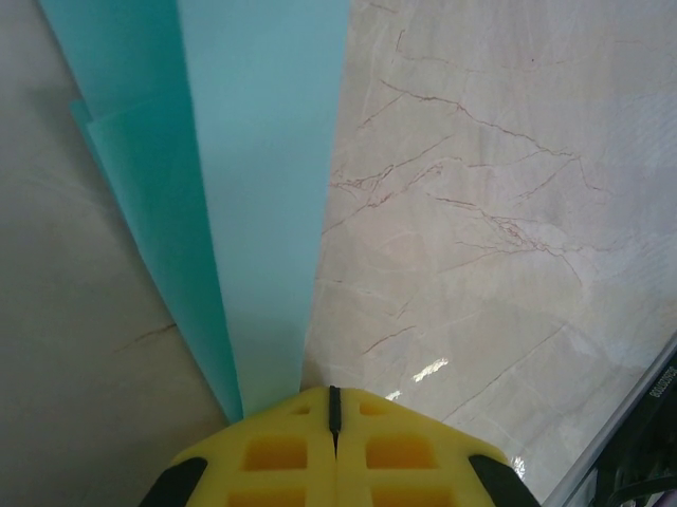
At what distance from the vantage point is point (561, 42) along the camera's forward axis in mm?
132

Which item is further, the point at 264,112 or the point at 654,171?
the point at 654,171

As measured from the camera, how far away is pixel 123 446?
68 millimetres

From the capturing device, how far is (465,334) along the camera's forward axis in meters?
0.13

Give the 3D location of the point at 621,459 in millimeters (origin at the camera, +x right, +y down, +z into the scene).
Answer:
(171, 121, 243)

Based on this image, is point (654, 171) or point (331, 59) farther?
point (654, 171)

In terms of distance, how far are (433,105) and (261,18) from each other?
0.159 ft

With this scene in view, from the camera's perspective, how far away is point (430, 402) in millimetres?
121

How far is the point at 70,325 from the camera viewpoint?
0.196ft

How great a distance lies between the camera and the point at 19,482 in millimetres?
59

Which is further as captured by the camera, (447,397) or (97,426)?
(447,397)

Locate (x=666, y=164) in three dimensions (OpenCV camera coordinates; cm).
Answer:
(18.2, -5.0, 22.4)

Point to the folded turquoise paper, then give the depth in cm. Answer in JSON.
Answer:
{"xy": [264, 158], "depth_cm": 7.1}

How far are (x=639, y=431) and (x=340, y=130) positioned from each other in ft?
0.97

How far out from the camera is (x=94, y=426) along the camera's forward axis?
64 millimetres

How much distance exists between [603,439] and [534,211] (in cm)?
18.7

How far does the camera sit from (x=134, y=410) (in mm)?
68

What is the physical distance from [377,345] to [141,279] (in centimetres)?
5.9
